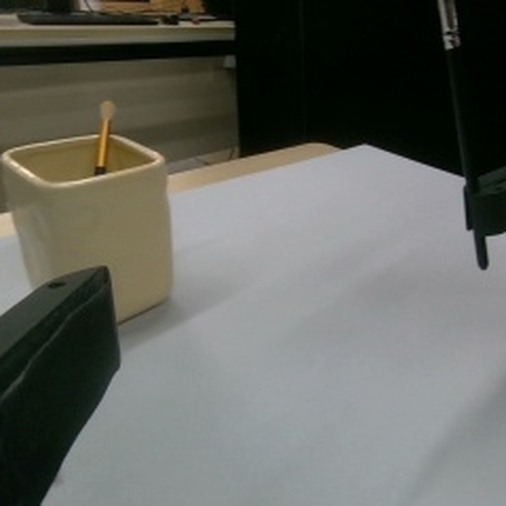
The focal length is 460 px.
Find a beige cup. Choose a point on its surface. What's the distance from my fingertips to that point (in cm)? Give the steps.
Where the fingertips would meet: at (324, 283), depth ≈ 11.4 cm
Beige cup: at (89, 218), depth ≈ 26.3 cm
Forward = object depth - fingertip depth = 26.3 - 11.4 = 14.9 cm
Right of the fingertips ≈ -12.2 cm
Down from the fingertips ≈ -2.7 cm
Straight-line distance = sqrt(forward^2 + right^2 + down^2) = sqrt(14.9^2 + (-12.2)^2 + (-2.7)^2) = 19.4 cm
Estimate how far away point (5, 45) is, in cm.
94.6
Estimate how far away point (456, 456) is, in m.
0.244
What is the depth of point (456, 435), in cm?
25.6
